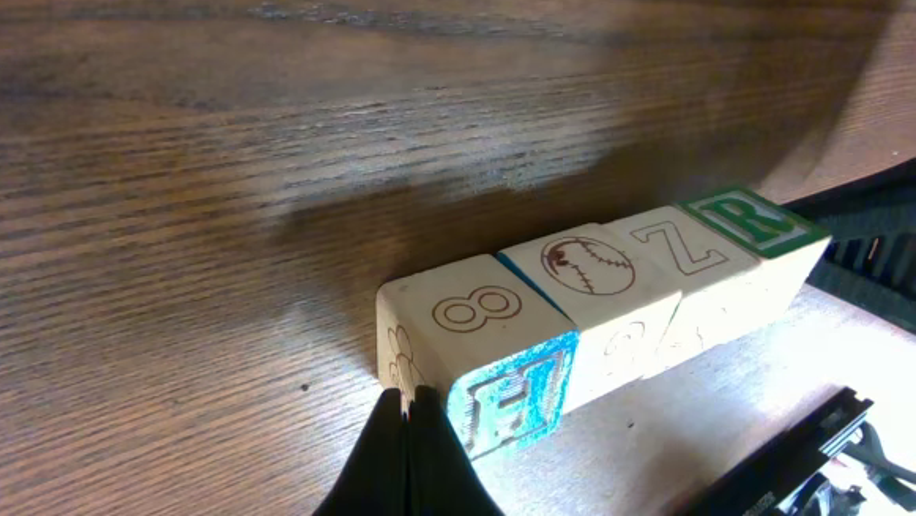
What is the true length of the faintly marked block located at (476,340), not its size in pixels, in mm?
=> 46 millimetres
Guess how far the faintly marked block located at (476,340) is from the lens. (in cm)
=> 9.6 centimetres
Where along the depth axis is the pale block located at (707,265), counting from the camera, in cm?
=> 12.2 centimetres
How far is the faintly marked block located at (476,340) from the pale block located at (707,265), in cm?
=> 6.6 centimetres
